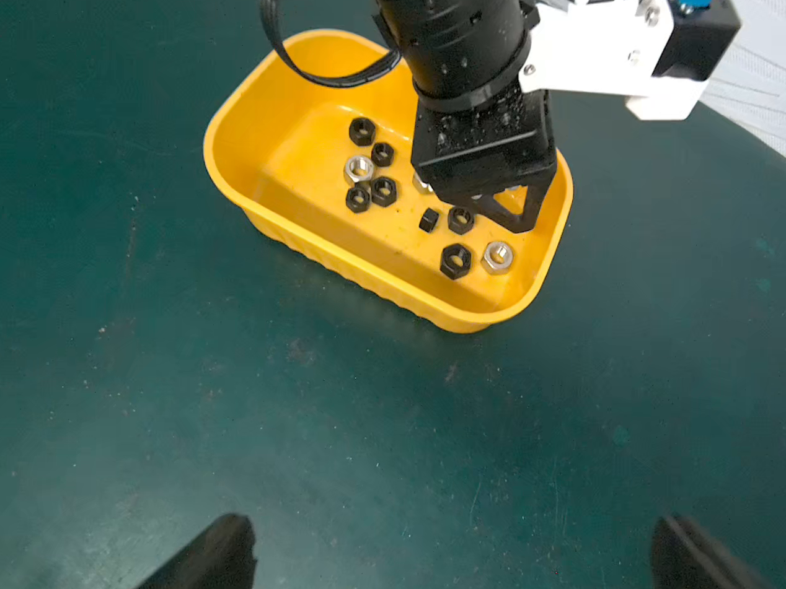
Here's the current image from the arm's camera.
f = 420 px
**Question:** Moving the gripper left: does that take it toward the silver nut located at (497, 254)? Answer yes or no.
**Answer:** No.

**Question:** do the fingertips overshoot the silver nut located at (497, 254) when the gripper goes 67 cm forward? Answer yes or no.
**Answer:** Yes.

